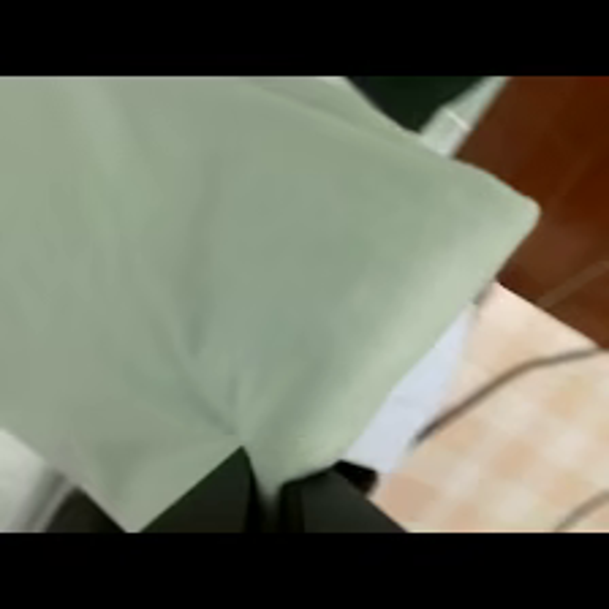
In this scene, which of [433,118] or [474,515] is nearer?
[433,118]

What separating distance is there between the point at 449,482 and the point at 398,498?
1.89 inches

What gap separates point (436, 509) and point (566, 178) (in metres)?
1.10

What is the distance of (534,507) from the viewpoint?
1.822ft

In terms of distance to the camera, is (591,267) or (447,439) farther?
(591,267)

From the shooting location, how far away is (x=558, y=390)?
1.713 ft

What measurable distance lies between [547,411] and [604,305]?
1.12 metres

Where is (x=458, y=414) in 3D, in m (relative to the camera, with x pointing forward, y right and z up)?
(0.505, 0.157, -0.061)

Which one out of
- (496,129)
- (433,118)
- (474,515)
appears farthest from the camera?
(496,129)

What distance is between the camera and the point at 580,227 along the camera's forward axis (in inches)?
55.28

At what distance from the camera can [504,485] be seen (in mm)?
541

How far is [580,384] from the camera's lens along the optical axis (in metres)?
0.53

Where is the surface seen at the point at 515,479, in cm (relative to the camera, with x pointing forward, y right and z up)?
(54.1, 21.8, -12.2)

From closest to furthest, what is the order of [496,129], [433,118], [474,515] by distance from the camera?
[433,118] → [474,515] → [496,129]

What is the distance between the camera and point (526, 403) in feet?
1.70

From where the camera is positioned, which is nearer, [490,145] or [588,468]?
[588,468]

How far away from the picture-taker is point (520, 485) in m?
0.55

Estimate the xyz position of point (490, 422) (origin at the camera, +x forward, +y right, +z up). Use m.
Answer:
(0.516, 0.187, -0.069)

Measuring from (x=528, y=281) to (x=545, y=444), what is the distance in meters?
0.98

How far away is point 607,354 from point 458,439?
145 millimetres

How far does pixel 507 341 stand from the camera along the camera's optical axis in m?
0.49

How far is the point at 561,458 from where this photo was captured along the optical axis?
1.791ft

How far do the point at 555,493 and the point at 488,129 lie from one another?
3.157 feet
